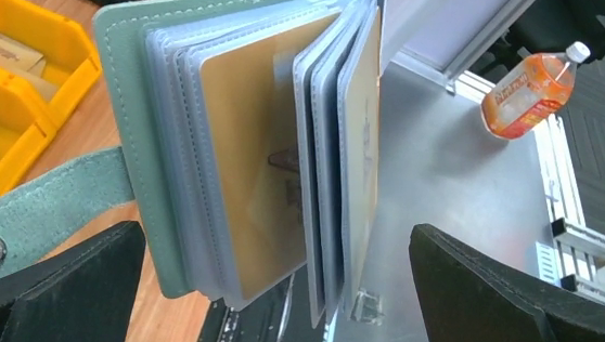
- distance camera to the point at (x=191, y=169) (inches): 4.9
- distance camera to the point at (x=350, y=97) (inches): 4.3
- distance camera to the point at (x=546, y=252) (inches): 31.7
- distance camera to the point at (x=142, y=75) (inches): 4.6
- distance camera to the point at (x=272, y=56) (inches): 4.7
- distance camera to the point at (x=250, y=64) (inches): 4.6
